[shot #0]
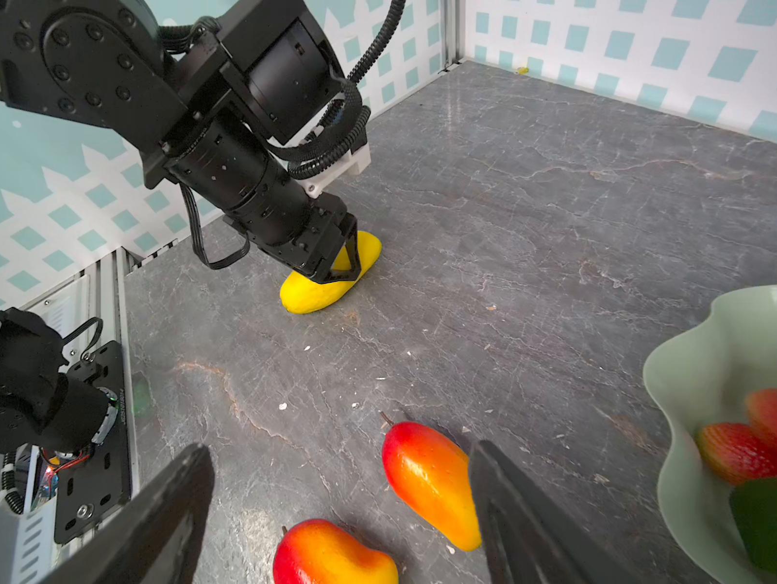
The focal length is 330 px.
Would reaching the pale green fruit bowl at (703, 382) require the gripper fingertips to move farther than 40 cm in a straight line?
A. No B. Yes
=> A.
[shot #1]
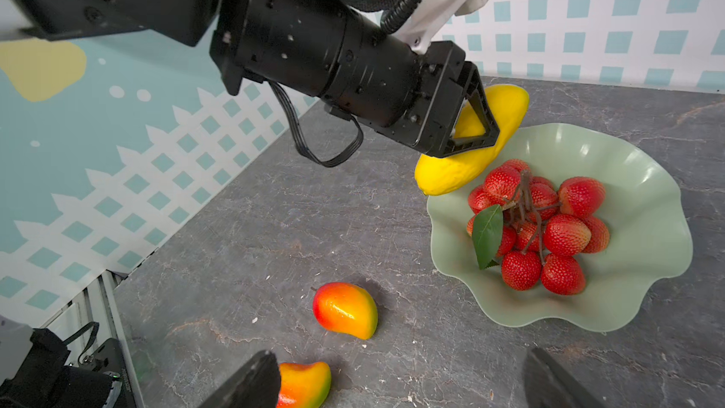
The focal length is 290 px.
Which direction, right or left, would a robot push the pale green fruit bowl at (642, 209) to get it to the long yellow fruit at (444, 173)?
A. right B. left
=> B.
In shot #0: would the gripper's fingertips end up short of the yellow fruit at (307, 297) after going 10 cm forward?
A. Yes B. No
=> A.
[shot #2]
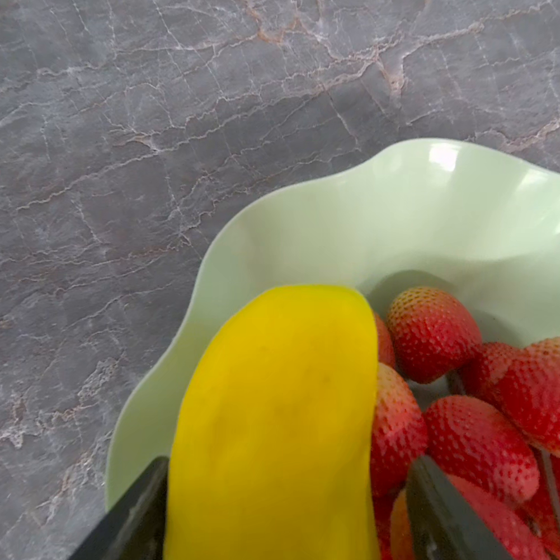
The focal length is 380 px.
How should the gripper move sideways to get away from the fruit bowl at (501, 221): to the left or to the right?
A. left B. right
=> A.
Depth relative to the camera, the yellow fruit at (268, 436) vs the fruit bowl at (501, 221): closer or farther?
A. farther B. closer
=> B.
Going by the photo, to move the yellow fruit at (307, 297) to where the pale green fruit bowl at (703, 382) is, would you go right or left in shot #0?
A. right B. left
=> A.
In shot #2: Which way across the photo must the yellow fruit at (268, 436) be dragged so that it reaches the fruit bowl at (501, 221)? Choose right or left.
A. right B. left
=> A.
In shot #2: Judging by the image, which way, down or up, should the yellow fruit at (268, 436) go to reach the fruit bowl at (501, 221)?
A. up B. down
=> A.
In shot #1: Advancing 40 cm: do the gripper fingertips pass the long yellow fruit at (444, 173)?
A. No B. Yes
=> B.
